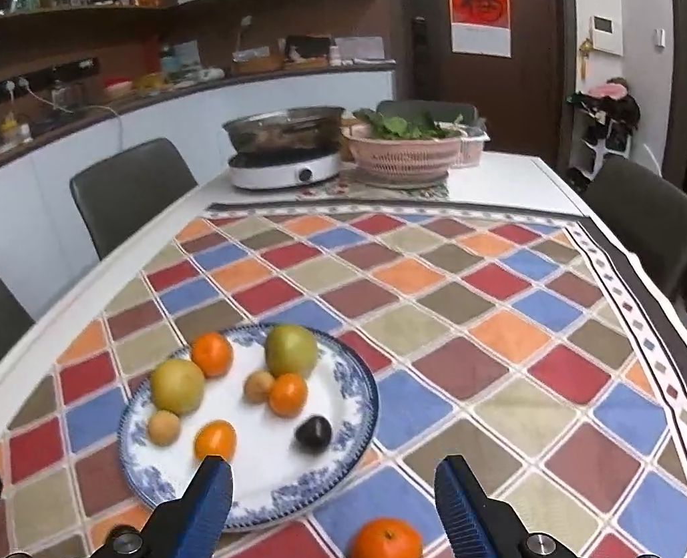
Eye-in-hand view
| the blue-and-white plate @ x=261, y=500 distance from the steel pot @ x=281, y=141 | 26.7in |
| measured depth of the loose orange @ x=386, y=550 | 7.3in |
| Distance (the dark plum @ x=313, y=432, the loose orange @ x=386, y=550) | 4.1in |
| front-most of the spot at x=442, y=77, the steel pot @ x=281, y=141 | the steel pot @ x=281, y=141 |
